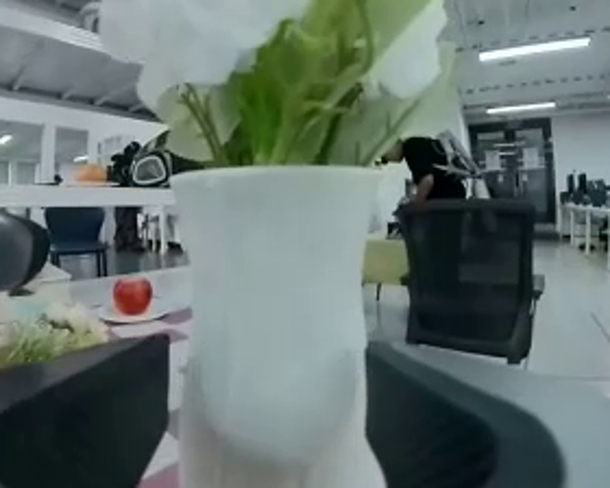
Prompt: How much extra distance from the camera does pixel (565,114) have compared with pixel (55,88)? Measure in metres. Use a full sentence.
Response: Pixel (565,114) sits deeper in the scene than pixel (55,88), by 3.44 m.

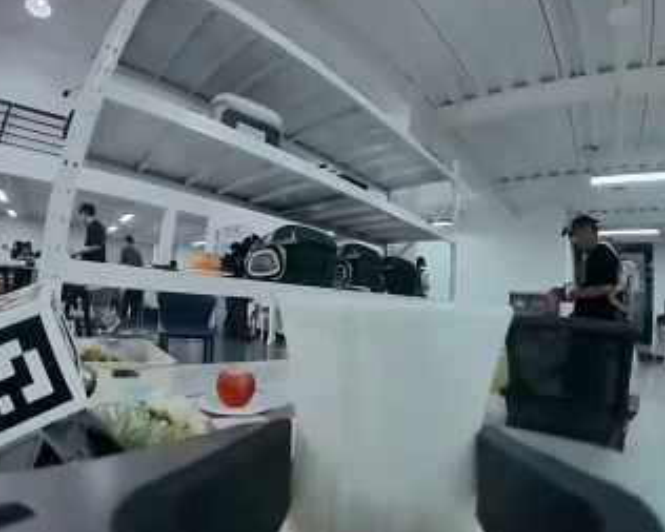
Prompt: How much extra distance from the camera does pixel (438,280) have compared with pixel (409,59)? Measure in metres. Use a full sentence.
Response: Pixel (438,280) sits deeper in the scene than pixel (409,59), by 2.67 m.

